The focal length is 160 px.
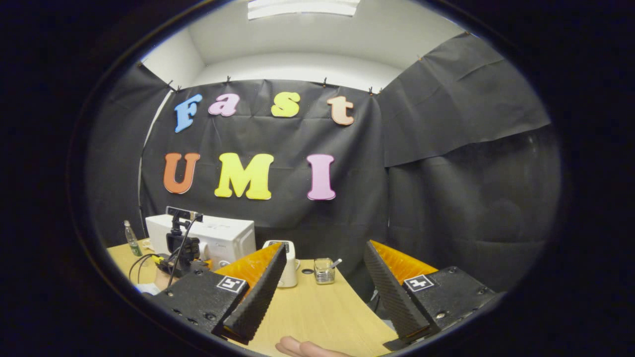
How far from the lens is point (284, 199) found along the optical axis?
89.5 centimetres

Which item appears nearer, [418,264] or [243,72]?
[418,264]

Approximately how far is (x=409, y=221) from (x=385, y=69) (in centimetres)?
175.9

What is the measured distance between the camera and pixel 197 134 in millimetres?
794

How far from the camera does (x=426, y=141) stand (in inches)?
24.79

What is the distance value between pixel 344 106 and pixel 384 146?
0.434 metres

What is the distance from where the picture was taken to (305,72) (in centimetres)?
111.0

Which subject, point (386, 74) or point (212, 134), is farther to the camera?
point (386, 74)

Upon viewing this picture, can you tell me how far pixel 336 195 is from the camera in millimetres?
933

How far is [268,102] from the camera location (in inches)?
38.32

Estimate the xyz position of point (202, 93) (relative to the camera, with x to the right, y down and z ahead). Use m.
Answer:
(-0.895, -0.771, 0.777)

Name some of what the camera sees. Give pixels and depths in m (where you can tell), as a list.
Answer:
- small glass holder [325,270]
- toaster [291,262]: 0.486 m
- microwave oven [218,238]: 0.375 m

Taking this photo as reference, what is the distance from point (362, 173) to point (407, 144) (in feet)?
1.137

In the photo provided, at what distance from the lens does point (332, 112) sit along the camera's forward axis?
1010mm

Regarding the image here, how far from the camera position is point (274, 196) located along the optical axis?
35.11 inches

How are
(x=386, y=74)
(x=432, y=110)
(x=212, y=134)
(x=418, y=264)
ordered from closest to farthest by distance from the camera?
(x=418, y=264) < (x=432, y=110) < (x=212, y=134) < (x=386, y=74)

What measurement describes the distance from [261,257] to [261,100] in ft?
3.925

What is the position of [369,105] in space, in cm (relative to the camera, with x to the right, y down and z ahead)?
(38.5, -66.3, 104.4)
